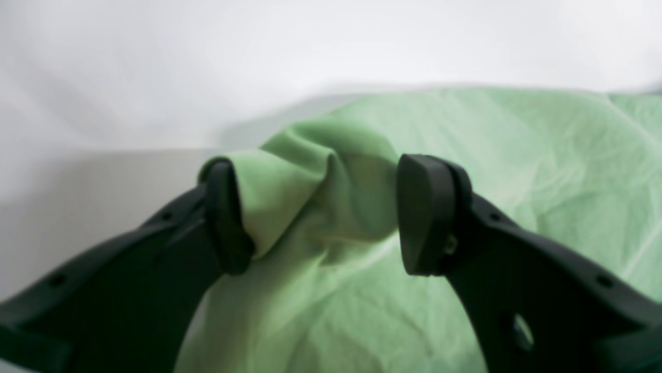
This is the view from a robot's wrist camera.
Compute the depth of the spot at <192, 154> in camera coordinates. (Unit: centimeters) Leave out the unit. 11.3
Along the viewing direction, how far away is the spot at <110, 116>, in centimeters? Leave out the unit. 10.6
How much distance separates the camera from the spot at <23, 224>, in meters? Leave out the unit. 0.099
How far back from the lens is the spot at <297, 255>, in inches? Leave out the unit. 4.2
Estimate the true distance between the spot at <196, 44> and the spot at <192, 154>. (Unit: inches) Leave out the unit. 1.8
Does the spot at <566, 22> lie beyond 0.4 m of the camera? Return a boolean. false
